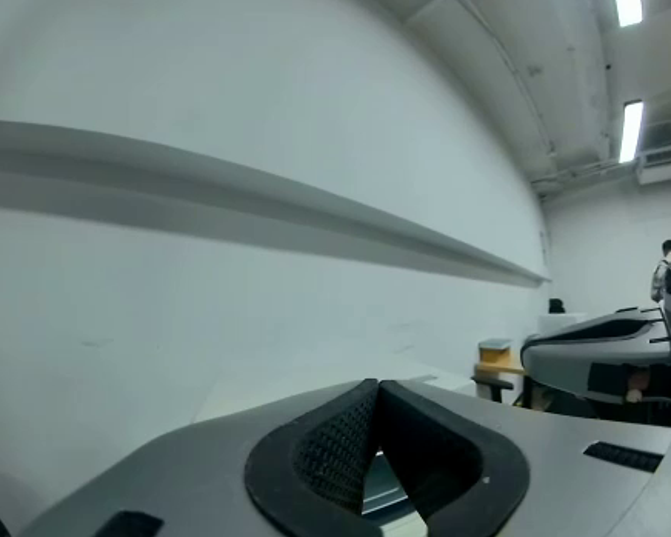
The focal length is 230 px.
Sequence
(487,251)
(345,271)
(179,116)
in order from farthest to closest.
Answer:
(487,251), (345,271), (179,116)

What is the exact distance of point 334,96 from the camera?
0.719 meters

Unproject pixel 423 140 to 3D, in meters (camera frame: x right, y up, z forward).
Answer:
(0.422, 0.639, 1.013)

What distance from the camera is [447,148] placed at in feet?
3.786

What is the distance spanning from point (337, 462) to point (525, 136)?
3.434m

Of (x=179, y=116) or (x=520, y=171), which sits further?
(x=520, y=171)

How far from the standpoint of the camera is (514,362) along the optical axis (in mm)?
1217

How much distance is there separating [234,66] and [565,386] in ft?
2.919

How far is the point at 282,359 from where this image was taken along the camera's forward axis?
689mm

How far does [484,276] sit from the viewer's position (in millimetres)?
1563

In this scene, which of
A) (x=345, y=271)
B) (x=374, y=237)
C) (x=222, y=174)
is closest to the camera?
(x=222, y=174)

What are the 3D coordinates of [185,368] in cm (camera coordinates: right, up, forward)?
(-39.4, -25.5, 54.2)

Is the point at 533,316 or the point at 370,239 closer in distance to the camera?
the point at 370,239

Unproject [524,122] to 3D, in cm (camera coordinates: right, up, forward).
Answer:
(205.3, 167.5, 183.6)

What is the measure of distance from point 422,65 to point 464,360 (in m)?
1.973

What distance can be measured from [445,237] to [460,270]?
1.400ft

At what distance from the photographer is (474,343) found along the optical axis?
54.01 inches

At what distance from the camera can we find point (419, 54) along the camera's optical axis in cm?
119.2

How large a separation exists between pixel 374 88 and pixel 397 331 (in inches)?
42.45

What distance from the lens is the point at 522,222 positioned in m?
2.016

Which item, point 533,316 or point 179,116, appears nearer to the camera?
point 179,116

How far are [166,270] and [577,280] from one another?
483.7 cm

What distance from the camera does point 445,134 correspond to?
3.863 ft
